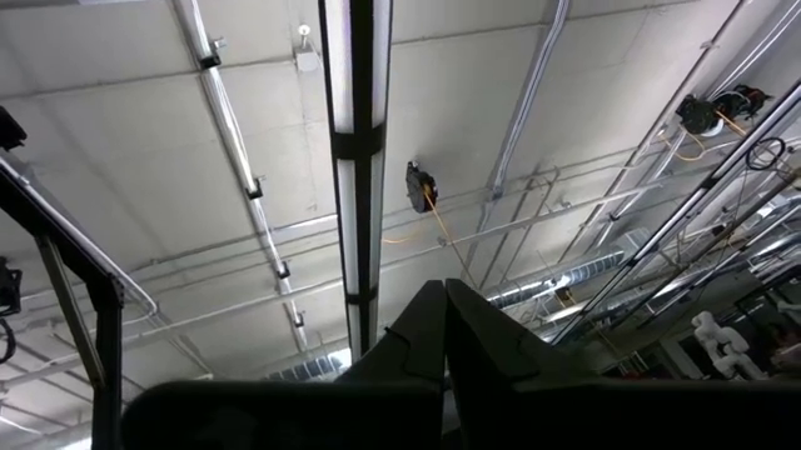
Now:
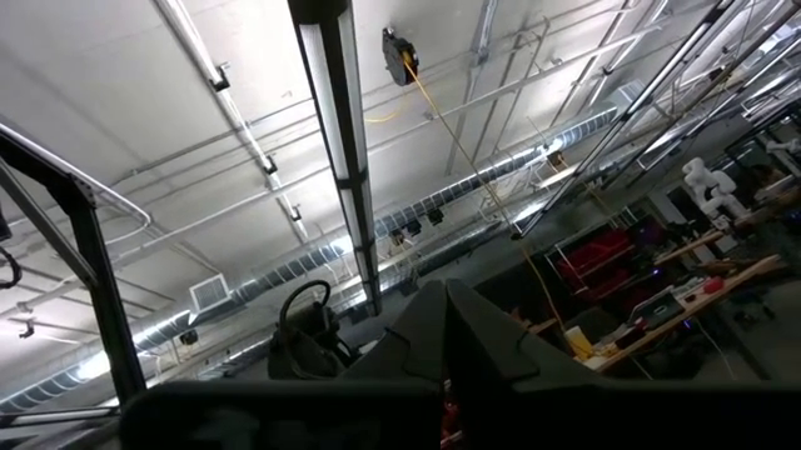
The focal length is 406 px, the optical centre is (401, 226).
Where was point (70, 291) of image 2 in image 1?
[53, 374]
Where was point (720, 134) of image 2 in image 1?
[728, 287]
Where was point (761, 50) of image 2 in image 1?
[759, 214]
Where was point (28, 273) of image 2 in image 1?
[20, 349]
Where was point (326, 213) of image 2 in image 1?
[329, 322]
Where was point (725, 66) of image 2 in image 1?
[726, 224]
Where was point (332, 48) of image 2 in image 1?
[362, 180]
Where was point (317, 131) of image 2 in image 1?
[335, 243]
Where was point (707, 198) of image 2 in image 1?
[720, 354]
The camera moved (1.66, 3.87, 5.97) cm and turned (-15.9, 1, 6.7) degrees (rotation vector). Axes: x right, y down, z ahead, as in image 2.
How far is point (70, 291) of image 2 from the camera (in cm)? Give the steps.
Match in image 1: (53, 374)
Lens distortion: small
With the camera's turn undone = (53, 374) rotated by (15.9, -1, -6.7) degrees = (78, 294)
Shift in x = 78 - 70 = 8 px, too small to triangulate
Estimated depth ≈ 290.8 cm
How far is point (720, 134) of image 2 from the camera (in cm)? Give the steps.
Match in image 1: (728, 287)
Lens distortion: small
With the camera's turn undone = (728, 287) rotated by (15.9, -1, -6.7) degrees = (718, 136)
Shift in x = 718 - 720 = -2 px, too small to triangulate
Estimated depth ≈ 553.1 cm
